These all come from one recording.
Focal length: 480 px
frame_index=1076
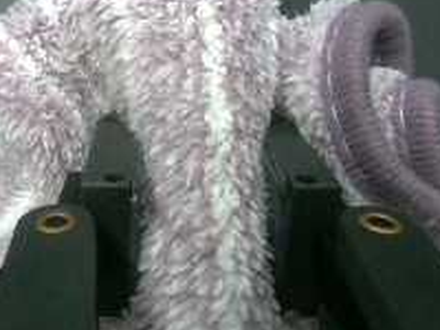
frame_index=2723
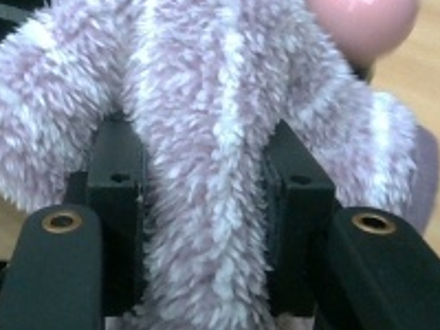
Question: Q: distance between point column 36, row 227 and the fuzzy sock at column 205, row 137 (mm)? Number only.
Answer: 34

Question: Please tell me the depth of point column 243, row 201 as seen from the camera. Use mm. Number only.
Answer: 85

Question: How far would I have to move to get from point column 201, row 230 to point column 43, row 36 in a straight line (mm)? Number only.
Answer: 49

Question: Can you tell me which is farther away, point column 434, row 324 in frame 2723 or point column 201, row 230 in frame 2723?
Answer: point column 201, row 230 in frame 2723

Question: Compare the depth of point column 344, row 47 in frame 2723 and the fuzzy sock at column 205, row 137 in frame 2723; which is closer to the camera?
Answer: fuzzy sock at column 205, row 137 in frame 2723

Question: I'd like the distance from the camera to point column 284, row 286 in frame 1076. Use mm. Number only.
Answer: 84

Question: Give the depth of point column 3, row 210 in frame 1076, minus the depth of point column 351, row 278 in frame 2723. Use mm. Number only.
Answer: 25

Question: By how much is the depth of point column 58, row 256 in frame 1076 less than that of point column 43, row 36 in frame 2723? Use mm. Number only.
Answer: 29

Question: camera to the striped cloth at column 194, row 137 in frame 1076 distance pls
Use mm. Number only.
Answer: 85

